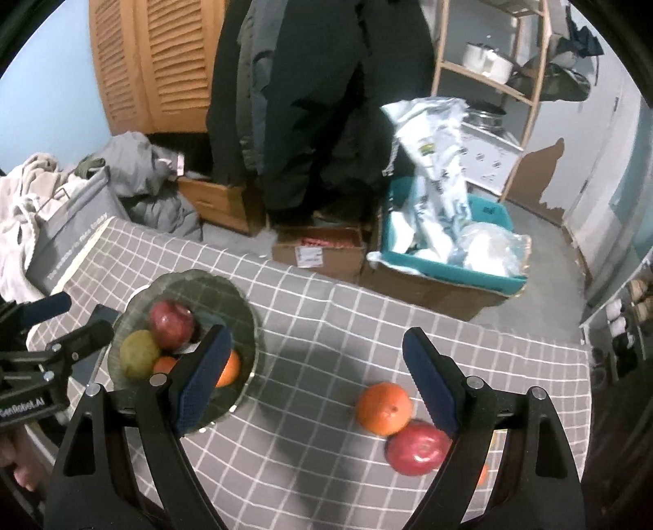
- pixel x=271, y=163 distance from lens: 20 in.
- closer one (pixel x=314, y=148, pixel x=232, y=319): Pixel x=232, y=319.
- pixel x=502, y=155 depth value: 19 in.
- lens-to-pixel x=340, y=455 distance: 9 in.
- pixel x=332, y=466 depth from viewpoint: 9 in.
